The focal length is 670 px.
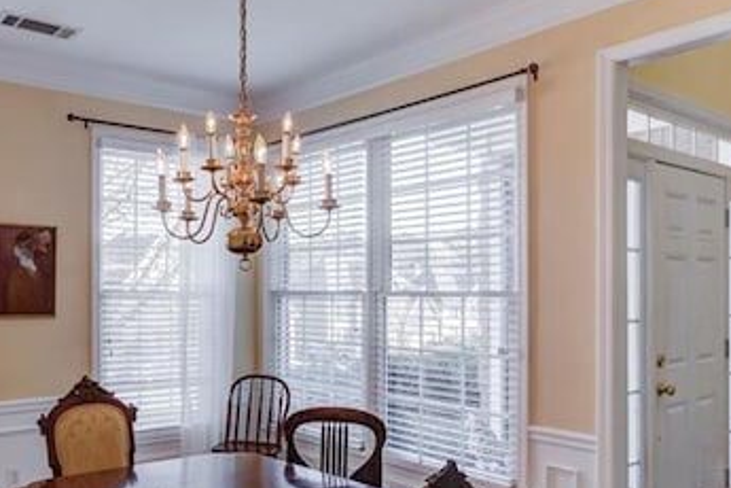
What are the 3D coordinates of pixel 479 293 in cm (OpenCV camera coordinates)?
(58, 27, 370)

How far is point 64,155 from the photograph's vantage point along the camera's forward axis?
4050 millimetres

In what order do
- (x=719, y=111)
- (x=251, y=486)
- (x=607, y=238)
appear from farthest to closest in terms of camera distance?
1. (x=719, y=111)
2. (x=607, y=238)
3. (x=251, y=486)

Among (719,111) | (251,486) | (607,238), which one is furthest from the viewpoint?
(719,111)

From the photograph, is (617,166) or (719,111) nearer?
(617,166)

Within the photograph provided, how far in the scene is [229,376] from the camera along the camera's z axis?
15.3 feet

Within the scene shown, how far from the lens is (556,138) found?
3452mm

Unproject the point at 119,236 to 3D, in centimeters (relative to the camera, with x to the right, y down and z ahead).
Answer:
(-164, -5, 428)

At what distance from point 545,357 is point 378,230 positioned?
131 cm

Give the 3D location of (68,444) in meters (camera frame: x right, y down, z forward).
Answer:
(-1.36, 0.92, 2.86)

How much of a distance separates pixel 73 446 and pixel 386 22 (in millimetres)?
2676

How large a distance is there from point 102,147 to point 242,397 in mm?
1990

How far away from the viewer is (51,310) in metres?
3.92

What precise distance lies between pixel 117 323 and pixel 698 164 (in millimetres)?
3641

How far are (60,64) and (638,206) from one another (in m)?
3.41

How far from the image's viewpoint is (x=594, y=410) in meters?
3.22

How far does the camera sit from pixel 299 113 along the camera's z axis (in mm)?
4840

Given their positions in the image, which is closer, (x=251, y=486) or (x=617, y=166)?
(x=251, y=486)

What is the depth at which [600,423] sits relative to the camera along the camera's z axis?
3.20 m

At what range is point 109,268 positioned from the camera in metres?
4.20

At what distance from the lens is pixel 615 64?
3.29 metres

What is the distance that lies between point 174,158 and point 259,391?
1737 millimetres

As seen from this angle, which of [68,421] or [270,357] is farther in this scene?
[270,357]
